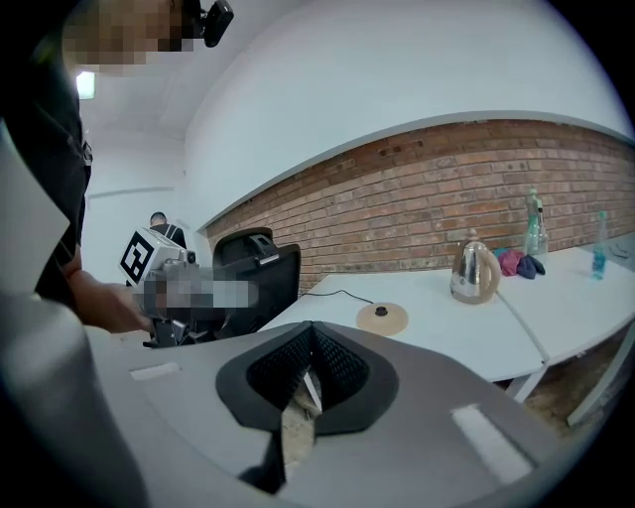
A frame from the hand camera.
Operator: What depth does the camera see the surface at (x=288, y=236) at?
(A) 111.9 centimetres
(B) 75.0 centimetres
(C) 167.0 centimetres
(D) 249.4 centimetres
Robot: (A) 111.9 centimetres
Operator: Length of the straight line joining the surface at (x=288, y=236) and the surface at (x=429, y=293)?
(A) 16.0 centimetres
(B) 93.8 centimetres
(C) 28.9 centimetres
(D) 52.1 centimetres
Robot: (B) 93.8 centimetres
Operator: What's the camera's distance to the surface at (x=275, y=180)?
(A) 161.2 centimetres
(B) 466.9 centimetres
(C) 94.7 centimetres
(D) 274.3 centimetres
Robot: (C) 94.7 centimetres
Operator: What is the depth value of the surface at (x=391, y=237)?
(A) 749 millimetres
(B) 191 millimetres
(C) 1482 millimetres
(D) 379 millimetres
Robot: (A) 749 millimetres
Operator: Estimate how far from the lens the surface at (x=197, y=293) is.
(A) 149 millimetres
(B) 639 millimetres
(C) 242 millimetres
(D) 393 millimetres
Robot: (A) 149 millimetres
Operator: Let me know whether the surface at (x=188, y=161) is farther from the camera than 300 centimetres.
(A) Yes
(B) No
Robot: (B) No
